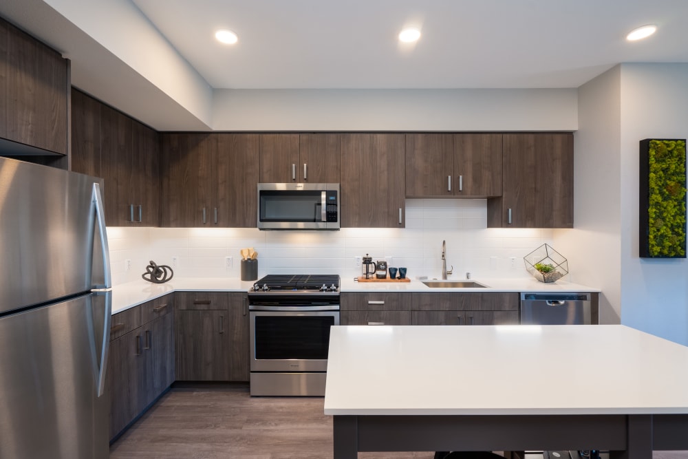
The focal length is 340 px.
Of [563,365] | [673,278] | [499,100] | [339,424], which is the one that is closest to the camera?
[339,424]

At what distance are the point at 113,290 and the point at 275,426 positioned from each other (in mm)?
1685

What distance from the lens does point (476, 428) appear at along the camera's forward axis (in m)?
1.06

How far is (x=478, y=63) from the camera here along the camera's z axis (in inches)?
106

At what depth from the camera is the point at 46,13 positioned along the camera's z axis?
1421 mm

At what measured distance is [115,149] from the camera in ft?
8.52

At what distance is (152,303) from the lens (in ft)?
8.58

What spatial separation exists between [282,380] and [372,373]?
76.2 inches

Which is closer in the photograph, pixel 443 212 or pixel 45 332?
pixel 45 332

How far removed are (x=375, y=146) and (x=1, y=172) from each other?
8.53 ft

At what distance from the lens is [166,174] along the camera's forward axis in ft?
10.7

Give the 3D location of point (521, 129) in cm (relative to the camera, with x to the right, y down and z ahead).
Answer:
(164, -93, 318)

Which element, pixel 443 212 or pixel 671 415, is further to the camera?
pixel 443 212

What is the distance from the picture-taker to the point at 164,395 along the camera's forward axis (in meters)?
2.90

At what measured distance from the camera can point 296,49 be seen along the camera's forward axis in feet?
8.07

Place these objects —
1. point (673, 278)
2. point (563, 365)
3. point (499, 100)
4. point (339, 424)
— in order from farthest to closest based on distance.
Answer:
1. point (499, 100)
2. point (673, 278)
3. point (563, 365)
4. point (339, 424)

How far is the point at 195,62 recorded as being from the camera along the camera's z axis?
8.68 ft

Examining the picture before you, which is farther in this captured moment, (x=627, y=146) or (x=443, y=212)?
(x=443, y=212)

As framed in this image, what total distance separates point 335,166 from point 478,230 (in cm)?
161

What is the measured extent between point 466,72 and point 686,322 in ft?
8.46

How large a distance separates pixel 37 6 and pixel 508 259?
381cm

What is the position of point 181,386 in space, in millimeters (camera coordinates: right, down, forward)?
(-1436, 1384, 3037)

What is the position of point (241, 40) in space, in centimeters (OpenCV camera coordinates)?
(-69, -127, 232)
